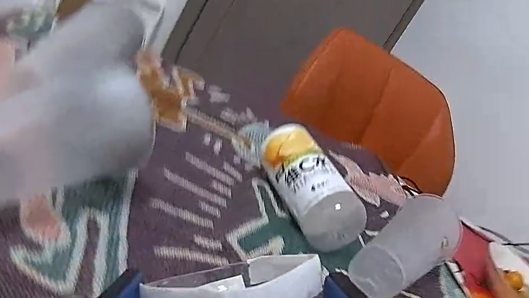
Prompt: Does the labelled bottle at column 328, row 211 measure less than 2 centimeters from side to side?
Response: no

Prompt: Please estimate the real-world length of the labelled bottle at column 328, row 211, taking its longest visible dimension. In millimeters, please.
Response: about 138 millimeters

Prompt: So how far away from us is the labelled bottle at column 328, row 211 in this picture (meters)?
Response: about 0.387 meters

